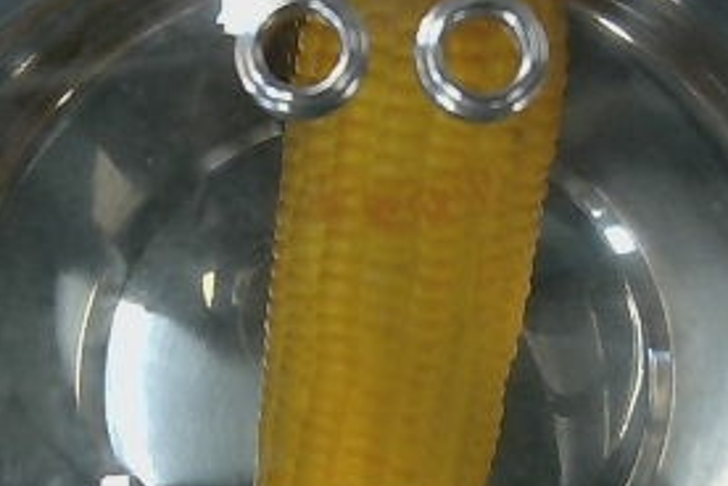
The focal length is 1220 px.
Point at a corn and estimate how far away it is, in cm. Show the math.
Pixel: (399, 307)
Edge pixels: (279, 226), (535, 261)
Span in pixels = sqrt((535 - 279)**2 + (261 - 226)**2) = 258 px
Real span ~ 4.9 cm
Distance = focal length * real span / span in pixels = 1220 * 4.9 / 258 = 23.2 cm
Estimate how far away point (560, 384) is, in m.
0.284
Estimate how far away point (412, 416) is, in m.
0.228
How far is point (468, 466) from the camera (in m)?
0.236
